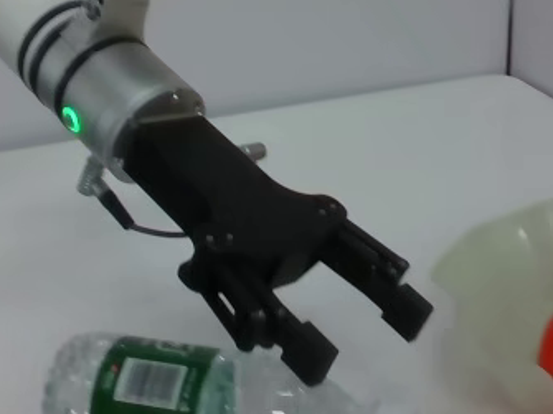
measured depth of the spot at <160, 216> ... 754 mm
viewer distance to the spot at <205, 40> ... 906 mm
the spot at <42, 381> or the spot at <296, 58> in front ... the spot at <42, 381>
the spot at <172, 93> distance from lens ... 485 mm
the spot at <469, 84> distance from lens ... 977 mm
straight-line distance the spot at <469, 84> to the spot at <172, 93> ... 552 mm
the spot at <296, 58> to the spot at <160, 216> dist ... 259 mm
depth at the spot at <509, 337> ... 567 mm
